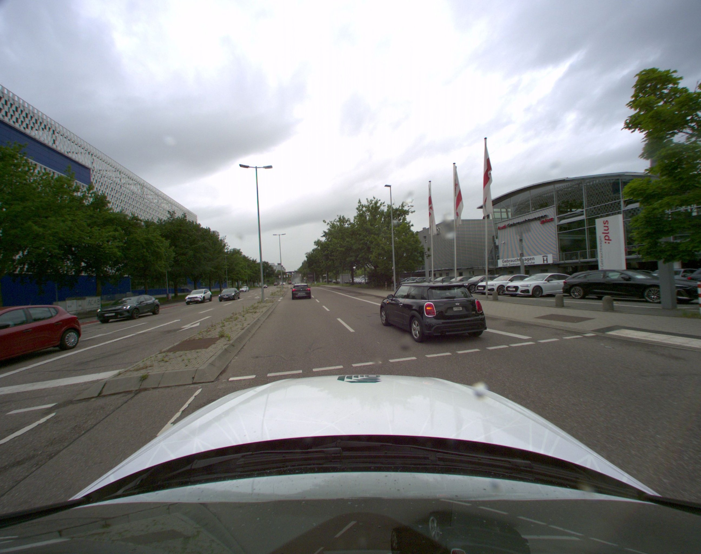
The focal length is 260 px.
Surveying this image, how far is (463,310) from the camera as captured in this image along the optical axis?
18.3ft

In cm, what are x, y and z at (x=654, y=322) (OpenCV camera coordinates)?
(751, 117, 658)

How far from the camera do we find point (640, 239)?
25.5ft

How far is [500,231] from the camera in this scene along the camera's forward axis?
37550mm

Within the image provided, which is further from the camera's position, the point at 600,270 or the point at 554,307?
the point at 600,270

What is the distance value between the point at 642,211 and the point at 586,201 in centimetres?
2506

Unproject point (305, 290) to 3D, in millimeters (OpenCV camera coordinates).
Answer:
(-4339, 1305, 22792)

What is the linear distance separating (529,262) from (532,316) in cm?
2800

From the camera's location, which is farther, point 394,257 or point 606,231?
point 394,257

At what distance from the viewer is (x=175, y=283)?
163 ft

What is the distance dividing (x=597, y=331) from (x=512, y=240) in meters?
33.6

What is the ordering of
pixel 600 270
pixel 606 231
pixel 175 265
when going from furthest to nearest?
1. pixel 175 265
2. pixel 606 231
3. pixel 600 270

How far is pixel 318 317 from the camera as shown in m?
11.5

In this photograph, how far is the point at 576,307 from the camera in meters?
9.56

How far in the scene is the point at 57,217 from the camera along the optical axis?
66.1ft

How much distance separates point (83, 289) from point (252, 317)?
55.2 metres

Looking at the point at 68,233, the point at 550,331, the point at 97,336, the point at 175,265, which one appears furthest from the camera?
the point at 175,265

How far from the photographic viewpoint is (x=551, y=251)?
30.3 metres

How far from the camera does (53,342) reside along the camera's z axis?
756cm

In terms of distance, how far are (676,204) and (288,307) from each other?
1624 centimetres

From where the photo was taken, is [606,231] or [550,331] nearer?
[550,331]

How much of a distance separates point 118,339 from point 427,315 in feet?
35.4

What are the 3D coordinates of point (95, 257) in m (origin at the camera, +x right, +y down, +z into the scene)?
(-26.63, -1.85, 26.92)
